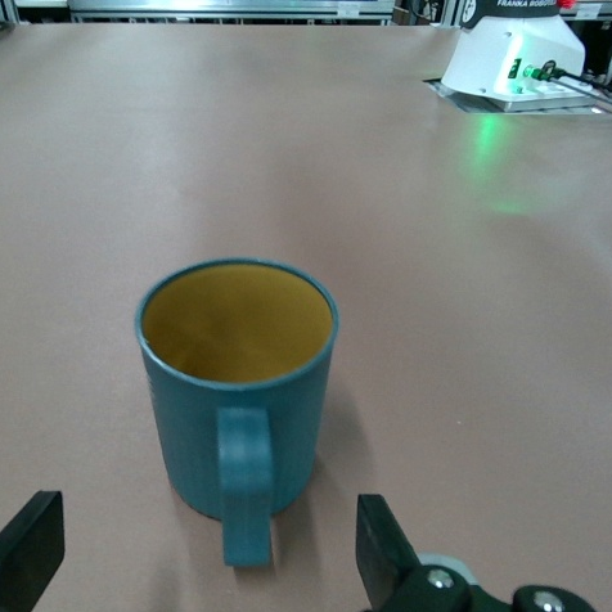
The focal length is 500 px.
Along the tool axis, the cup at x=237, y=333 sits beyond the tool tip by 9.4 centimetres.
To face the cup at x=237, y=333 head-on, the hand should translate 0.7 centimetres right and 4.4 centimetres up.
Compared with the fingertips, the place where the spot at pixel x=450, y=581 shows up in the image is lower.
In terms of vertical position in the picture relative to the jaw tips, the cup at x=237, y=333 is further up.
